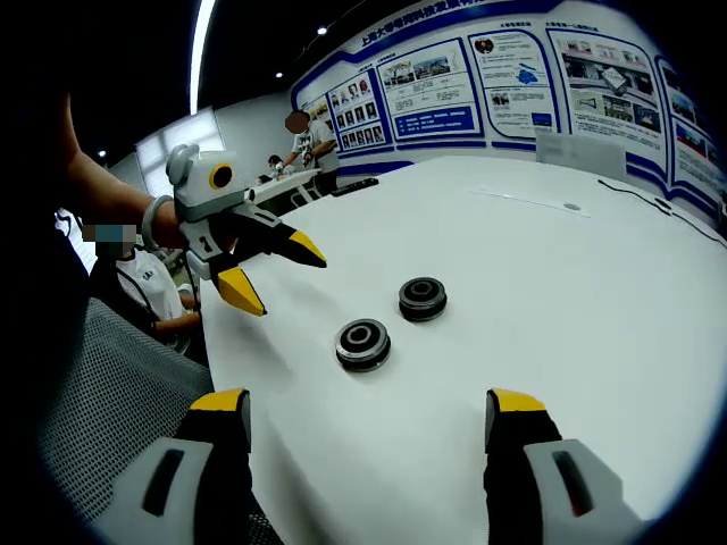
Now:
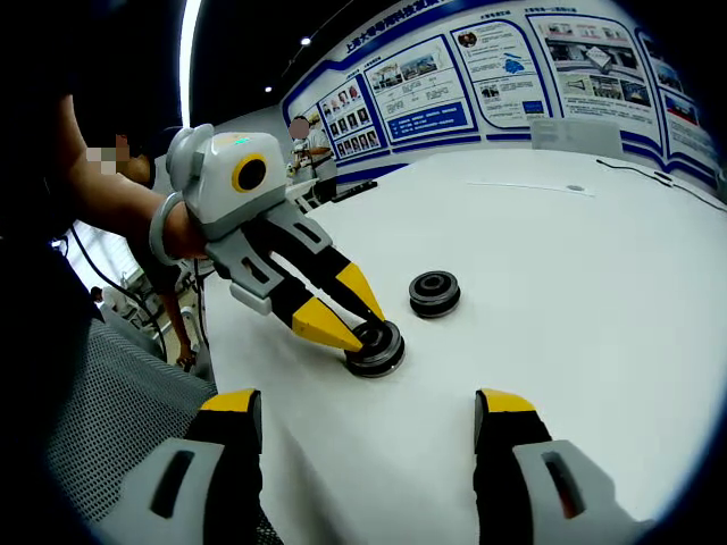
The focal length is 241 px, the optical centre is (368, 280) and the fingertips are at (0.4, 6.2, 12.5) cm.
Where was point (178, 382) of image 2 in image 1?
[175, 364]
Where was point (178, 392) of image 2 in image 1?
[175, 374]
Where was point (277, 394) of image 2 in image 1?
[265, 386]
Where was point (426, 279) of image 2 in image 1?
[415, 285]
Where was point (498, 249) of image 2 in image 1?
[487, 260]
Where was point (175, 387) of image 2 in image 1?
[172, 369]
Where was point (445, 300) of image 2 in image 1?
[433, 305]
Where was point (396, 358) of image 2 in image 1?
[382, 355]
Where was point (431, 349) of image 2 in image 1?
[417, 350]
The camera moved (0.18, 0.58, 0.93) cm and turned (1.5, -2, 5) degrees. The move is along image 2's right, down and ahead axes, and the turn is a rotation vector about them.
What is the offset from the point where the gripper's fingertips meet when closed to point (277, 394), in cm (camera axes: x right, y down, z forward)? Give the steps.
Same point in image 1: (265, 386)
Lens distortion: too large to triangulate
Depth by eye ≈ 16.6 cm
Right of the camera ≈ -7.2 cm
Down from the camera ≈ 9.0 cm
Offset = (right, down, depth) − fingertips = (-7.2, 9.0, 16.6) − (0.4, 6.2, 12.5) = (-7.6, 2.8, 4.1) cm
Between the fingers? no
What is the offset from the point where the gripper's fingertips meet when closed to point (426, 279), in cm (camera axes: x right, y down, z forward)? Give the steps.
Same point in image 1: (415, 285)
Lens distortion: small
Without the rotation = (415, 285) rotated by (-1.5, 2, -5) degrees = (424, 287)
Shift in y = 287 − 279 = 8 px, too small to triangulate
Depth by eye ≈ 19.7 cm
Right of the camera ≈ 4.9 cm
Down from the camera ≈ -0.1 cm
Offset = (right, down, depth) − fingertips = (4.9, -0.1, 19.7) − (0.4, 6.2, 12.5) = (4.5, -6.3, 7.2) cm
Between the fingers? no
